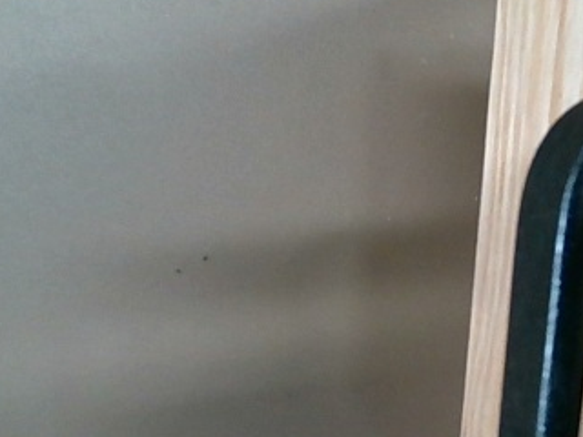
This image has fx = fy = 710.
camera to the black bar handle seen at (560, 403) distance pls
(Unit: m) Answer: 0.092
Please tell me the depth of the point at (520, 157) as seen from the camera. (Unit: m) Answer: 0.171
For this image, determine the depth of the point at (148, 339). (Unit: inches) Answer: 13.5
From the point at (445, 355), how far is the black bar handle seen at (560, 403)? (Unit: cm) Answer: 29.1
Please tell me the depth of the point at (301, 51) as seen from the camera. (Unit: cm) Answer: 33.5
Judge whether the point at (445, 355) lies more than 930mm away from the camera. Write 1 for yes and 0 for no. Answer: 0
